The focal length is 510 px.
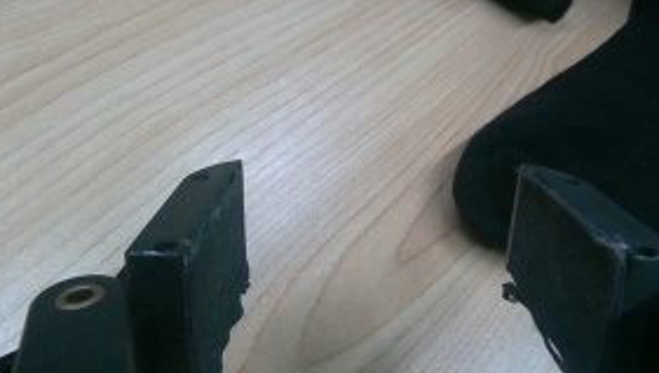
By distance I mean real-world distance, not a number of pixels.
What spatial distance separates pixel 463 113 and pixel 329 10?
69 mm

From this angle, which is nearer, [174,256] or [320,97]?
[174,256]

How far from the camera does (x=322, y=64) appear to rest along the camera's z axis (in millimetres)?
186

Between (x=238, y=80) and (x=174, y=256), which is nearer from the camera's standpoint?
(x=174, y=256)

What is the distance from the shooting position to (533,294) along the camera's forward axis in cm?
9.1

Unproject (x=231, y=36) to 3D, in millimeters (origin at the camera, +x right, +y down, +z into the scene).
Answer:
(-36, -55, 185)

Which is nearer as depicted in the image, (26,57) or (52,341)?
(52,341)

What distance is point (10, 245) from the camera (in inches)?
4.88

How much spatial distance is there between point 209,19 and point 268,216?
0.09 metres

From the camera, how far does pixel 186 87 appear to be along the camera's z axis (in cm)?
16.6

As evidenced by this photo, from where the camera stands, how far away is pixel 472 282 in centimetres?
14.4

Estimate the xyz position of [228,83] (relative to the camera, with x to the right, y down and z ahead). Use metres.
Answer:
(-0.034, -0.035, 0.171)

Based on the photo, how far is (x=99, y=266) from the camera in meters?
0.12

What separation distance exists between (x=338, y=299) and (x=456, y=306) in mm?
33

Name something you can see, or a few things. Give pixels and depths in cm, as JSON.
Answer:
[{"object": "flat sock", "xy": [657, 139], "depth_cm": 19.0}]

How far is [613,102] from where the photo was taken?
0.19 m

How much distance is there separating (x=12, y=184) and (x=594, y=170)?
0.18 metres

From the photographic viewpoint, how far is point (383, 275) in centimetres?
14.0
